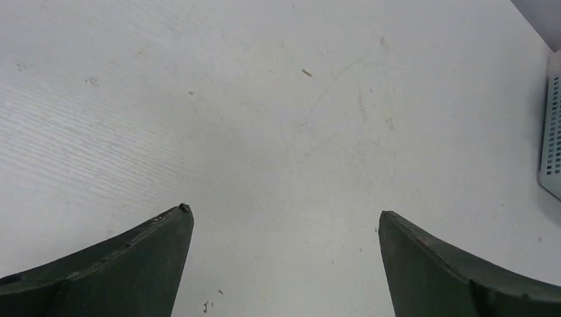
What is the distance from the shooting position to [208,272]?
289 mm

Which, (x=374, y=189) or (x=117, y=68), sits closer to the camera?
(x=117, y=68)

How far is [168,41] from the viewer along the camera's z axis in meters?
0.30

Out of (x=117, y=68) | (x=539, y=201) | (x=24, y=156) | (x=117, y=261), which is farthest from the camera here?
(x=539, y=201)

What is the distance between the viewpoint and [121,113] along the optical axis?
272 millimetres

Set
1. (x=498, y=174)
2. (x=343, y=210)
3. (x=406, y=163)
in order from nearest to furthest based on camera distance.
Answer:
(x=343, y=210) < (x=406, y=163) < (x=498, y=174)

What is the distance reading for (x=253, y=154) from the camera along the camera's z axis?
324 mm

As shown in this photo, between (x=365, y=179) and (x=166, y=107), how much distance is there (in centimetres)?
22.2

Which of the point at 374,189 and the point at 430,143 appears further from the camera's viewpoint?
the point at 430,143

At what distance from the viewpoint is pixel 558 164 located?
0.57 meters

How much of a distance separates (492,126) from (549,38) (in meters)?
0.30

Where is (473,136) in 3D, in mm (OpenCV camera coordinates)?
(287, -32, 512)

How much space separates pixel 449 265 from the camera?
0.274 ft

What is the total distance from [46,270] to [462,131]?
52.7 centimetres

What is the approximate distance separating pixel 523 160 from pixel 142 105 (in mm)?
604

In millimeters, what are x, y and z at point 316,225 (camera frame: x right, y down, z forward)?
(36, 67, 349)

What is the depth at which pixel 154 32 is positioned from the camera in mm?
293

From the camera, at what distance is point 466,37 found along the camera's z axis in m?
0.53

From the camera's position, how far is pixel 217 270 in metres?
0.29

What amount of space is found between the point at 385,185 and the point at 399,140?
63 millimetres

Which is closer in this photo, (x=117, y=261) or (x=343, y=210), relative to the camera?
(x=117, y=261)

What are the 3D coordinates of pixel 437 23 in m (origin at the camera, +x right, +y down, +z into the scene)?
(0.221, -0.190, 0.495)

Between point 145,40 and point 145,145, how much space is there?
8.5 cm
